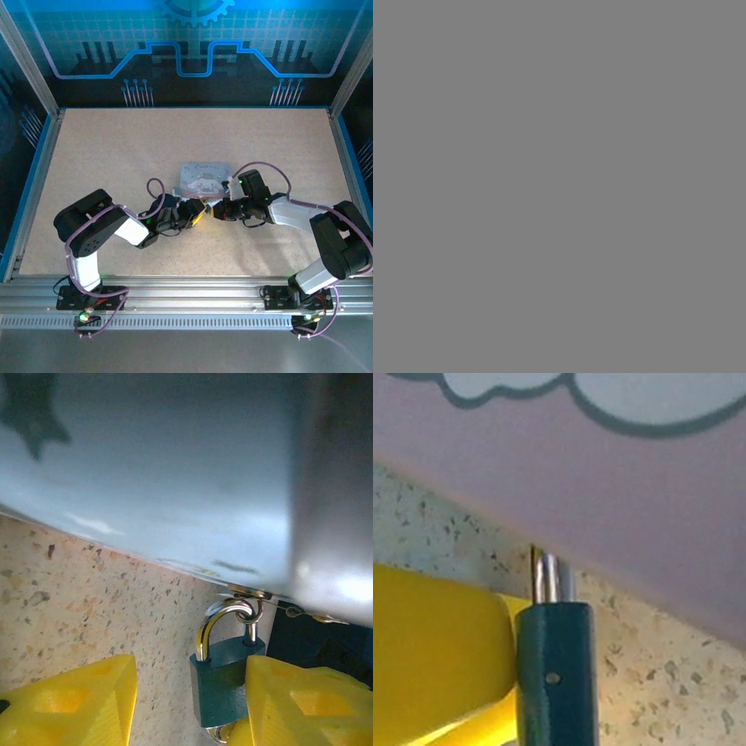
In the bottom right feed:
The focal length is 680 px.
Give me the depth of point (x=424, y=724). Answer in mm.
84 millimeters, roughly.
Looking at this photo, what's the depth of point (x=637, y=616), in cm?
About 13.9 centimeters.
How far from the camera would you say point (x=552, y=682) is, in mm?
It's roughly 86 millimeters from the lens.
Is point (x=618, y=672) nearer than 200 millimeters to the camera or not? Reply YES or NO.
YES
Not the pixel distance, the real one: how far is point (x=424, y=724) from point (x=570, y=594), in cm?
Roughly 2.6 centimeters in a straight line.
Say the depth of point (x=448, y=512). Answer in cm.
Estimated at 18.2 centimeters.
